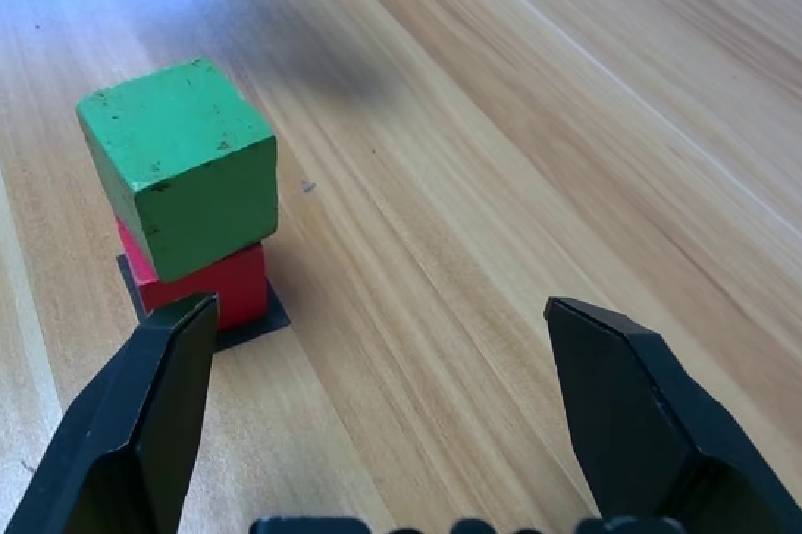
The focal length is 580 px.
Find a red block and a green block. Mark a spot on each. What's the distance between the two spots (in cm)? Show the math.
Red block: at (240, 279), depth ≈ 18.8 cm
Green block: at (184, 151), depth ≈ 14.6 cm
Difference across the image ≈ 3.3 cm
Depth difference = 18.8 - 14.6 = 4.2 cm
Straight-line distance = √(difference across the image² + depth difference²) = √(3.3² + 4.2²) = 5.3 cm
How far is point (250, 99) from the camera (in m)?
0.282
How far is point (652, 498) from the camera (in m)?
0.086
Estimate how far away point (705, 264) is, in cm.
24.1
